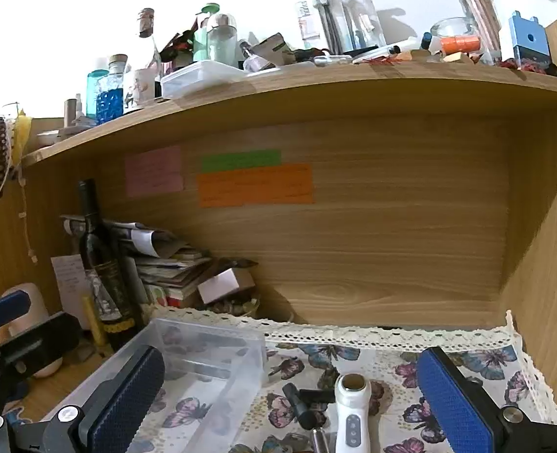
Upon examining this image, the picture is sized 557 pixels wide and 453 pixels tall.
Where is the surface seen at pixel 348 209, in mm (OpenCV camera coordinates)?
(107, -27, 456)

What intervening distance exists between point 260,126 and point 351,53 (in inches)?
7.99

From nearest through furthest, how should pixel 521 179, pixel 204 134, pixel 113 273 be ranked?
pixel 521 179 → pixel 113 273 → pixel 204 134

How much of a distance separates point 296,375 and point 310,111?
1.096ft

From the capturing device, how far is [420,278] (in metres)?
0.440

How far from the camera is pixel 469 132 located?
1.211ft

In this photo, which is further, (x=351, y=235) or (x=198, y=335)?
(x=351, y=235)

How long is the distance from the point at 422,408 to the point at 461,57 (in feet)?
1.161

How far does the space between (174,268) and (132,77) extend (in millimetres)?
289

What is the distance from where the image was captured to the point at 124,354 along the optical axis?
30.4 centimetres

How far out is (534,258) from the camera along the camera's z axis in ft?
0.926

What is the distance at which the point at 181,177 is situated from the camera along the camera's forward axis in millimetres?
533

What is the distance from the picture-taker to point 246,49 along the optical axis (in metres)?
0.367

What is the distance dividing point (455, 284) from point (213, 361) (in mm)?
390

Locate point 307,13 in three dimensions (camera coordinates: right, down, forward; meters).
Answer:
(0.039, -0.318, 0.367)

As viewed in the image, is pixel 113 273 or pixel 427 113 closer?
pixel 427 113

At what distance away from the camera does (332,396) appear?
0.306 m

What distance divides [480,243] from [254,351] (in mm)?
370

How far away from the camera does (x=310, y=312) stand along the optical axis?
1.669 ft

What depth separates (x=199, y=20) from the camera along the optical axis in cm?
38.5

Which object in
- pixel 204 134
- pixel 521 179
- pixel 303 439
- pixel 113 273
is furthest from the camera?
pixel 204 134

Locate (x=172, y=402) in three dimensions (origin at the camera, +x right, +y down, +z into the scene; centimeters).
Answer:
(-13.3, 21.0, 30.9)

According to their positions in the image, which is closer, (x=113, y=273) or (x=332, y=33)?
(x=332, y=33)
